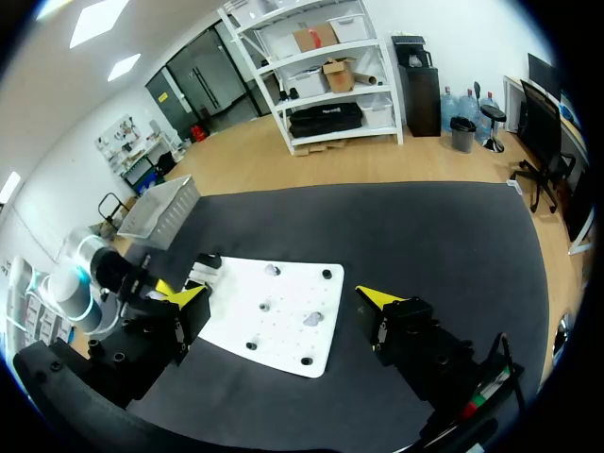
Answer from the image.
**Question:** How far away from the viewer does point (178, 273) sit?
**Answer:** About 1.3 feet.

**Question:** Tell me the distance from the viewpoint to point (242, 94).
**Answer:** About 11.1 feet.

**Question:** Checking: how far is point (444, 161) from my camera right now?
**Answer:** About 4.1 feet.

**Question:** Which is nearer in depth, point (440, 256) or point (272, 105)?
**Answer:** Point (440, 256).

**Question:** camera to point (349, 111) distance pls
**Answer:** About 5.4 feet.

